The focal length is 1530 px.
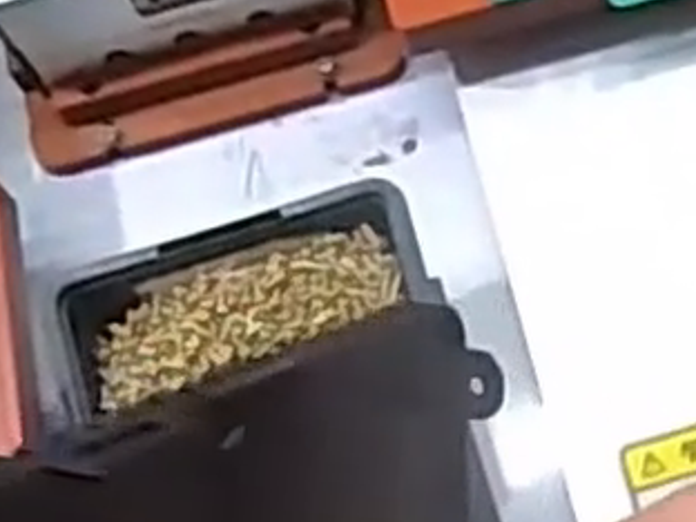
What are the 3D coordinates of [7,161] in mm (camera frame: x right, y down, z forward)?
(-127, -39, 609)

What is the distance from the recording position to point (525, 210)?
1.769 feet

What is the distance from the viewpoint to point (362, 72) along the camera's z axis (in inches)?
23.57

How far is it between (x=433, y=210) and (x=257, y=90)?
8.5 cm

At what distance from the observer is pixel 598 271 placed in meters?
0.533

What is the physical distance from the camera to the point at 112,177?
1.994 ft

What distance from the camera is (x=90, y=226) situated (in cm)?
59.9

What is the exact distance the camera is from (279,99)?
1.969 ft

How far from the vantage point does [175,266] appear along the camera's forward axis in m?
0.521

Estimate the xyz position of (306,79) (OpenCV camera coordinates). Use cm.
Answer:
(-1.6, -7.0, 59.9)

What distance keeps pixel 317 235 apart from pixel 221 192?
89 millimetres

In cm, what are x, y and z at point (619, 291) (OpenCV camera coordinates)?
(9.4, 1.1, 53.0)

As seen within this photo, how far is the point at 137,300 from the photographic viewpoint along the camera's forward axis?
20.78 inches

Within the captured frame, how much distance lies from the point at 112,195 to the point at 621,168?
195mm

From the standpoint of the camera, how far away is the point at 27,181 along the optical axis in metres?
0.607
